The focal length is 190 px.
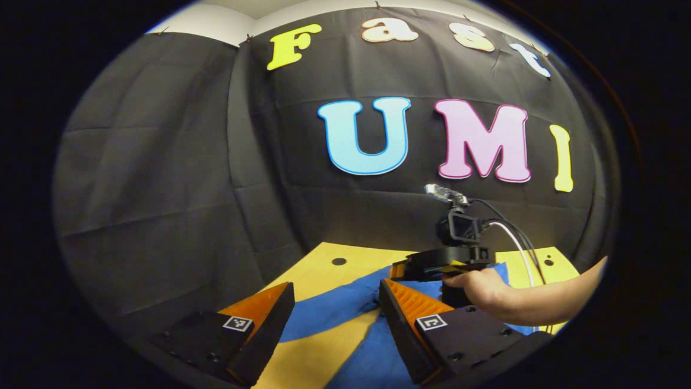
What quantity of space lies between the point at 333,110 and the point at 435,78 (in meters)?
0.417

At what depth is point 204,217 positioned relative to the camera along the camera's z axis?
0.581 m

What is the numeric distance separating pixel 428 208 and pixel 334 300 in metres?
0.464

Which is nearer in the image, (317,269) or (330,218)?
(317,269)

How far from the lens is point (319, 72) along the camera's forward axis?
2.021 ft

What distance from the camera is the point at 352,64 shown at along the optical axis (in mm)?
578

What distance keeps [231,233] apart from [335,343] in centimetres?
66.0

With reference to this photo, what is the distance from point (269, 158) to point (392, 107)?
546 millimetres

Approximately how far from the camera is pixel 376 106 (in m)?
0.597

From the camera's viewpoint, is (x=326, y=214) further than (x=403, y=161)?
Yes

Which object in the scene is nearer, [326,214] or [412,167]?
[412,167]

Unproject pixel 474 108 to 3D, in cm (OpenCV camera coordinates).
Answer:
(46.3, -34.8, 49.3)

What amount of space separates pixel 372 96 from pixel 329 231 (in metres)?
0.628

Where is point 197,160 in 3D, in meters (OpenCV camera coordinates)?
(-0.576, -0.160, 0.568)

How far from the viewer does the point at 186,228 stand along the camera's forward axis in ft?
1.631

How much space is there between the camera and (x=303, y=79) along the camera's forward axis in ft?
2.096

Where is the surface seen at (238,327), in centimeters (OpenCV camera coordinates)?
(-4.8, 6.9, 5.6)

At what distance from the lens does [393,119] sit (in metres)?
0.593

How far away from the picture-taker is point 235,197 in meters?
0.738

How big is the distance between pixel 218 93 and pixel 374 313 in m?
1.118

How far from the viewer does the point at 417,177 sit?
2.026 feet
